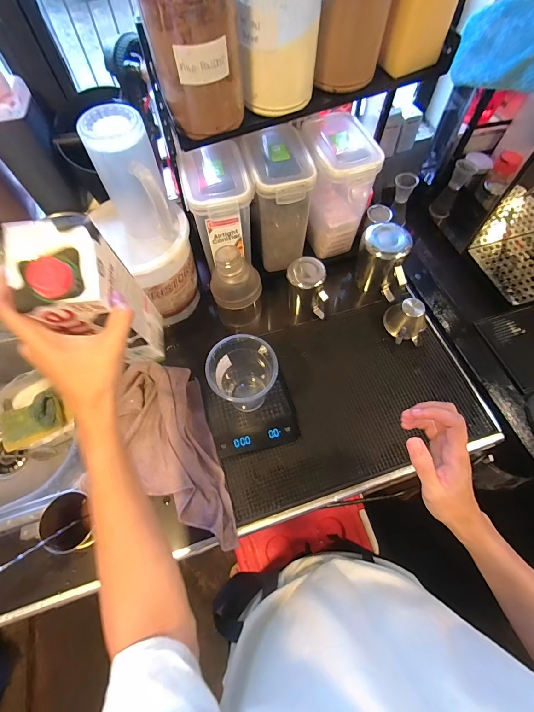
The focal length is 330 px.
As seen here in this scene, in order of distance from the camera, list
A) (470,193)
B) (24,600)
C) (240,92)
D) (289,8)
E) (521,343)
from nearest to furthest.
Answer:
(289,8), (240,92), (24,600), (521,343), (470,193)

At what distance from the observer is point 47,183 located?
561 millimetres

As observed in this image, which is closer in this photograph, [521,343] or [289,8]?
[289,8]

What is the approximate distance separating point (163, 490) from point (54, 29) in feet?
2.677

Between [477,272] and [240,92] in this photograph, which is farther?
[477,272]

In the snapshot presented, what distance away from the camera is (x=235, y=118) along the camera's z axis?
1.357 ft

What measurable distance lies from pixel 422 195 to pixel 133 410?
2.437 feet

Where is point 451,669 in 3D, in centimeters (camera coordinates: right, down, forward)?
(14.4, 24.4, 25.4)

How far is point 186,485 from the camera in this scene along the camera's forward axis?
0.500 m

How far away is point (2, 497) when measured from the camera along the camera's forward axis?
0.702 m

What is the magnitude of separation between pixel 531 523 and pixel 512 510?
56 millimetres

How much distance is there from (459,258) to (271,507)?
23.70 inches

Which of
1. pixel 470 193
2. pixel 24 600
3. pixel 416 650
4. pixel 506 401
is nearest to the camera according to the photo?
pixel 416 650

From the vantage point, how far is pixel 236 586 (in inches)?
18.40

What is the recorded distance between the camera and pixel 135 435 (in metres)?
0.538

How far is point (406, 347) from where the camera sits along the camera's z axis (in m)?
0.604

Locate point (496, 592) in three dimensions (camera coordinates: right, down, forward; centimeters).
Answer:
(25.5, 26.4, 36.5)

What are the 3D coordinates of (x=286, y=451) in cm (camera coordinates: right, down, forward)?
(3.2, 15.4, 53.1)

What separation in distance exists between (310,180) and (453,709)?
570mm

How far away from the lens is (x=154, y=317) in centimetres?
43.9

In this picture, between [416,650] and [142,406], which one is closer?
[416,650]

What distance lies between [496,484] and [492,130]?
83.3 cm

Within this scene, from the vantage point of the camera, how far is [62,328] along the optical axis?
12.56 inches
